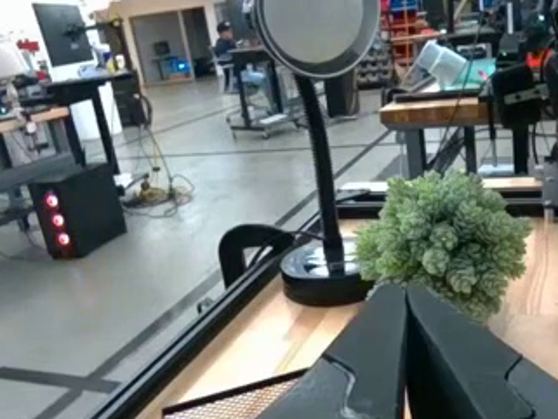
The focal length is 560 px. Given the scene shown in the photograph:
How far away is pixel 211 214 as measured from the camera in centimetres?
387.1

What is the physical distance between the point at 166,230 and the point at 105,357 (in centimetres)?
146.7

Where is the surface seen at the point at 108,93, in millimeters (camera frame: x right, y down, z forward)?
(-1399, -972, 4972)

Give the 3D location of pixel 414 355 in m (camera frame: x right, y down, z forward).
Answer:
(0.021, 0.023, 0.085)

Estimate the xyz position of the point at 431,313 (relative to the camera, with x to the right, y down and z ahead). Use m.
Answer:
(0.024, 0.017, 0.087)

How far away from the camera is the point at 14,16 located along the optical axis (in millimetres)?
4438

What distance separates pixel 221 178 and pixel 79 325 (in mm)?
2313

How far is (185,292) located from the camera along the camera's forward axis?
108.34 inches

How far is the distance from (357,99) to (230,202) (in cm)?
262.9

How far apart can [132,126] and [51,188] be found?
8.275 feet

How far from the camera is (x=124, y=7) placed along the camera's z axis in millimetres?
5287

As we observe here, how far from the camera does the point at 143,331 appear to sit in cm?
246.1

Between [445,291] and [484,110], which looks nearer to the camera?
[445,291]

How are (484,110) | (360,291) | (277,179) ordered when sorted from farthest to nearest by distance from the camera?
1. (277,179)
2. (484,110)
3. (360,291)

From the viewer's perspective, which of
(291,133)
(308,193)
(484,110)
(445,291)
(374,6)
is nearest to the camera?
(445,291)

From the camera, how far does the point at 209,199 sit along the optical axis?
424.8 centimetres

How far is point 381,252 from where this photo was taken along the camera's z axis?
0.45 metres

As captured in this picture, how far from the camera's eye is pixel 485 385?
0.06m

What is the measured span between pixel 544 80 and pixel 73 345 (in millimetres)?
2293

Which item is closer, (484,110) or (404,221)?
(404,221)

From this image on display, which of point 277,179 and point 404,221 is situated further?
point 277,179

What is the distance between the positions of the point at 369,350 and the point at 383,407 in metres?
0.01

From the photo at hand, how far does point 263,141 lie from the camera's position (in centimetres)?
571.7
